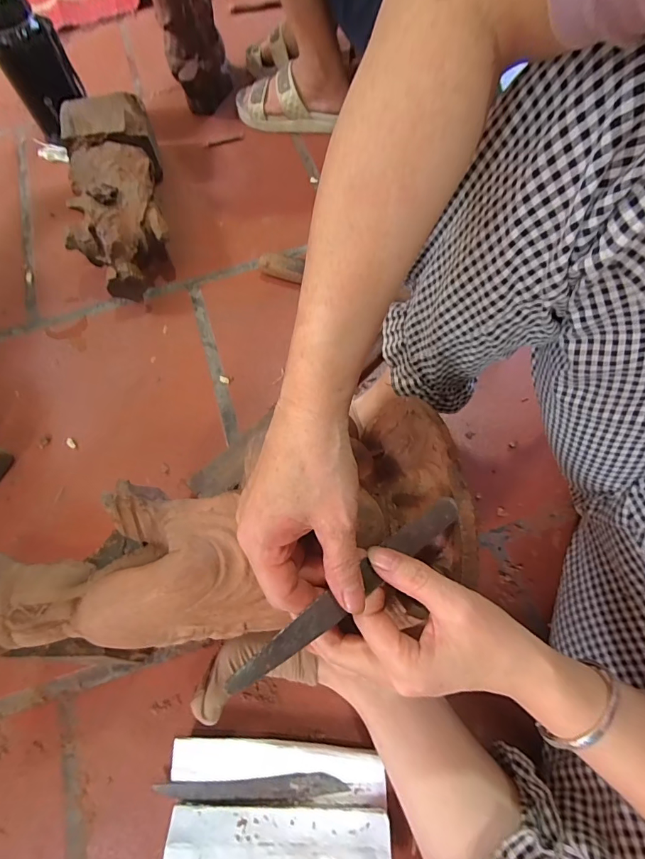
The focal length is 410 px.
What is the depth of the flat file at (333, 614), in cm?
24.6
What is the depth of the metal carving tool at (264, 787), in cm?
40.3
